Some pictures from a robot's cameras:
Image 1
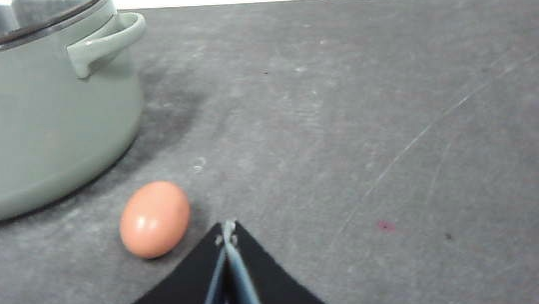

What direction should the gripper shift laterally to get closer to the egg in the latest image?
left
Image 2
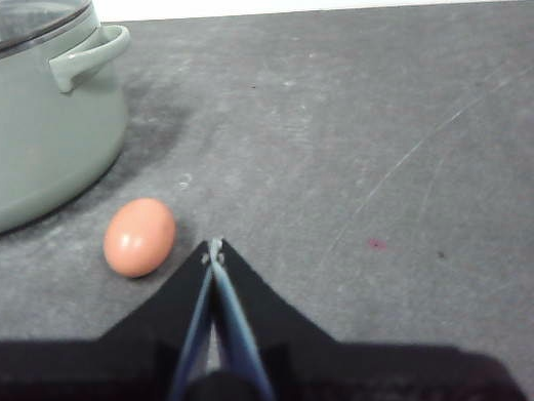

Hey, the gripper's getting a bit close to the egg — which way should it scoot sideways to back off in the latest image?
right
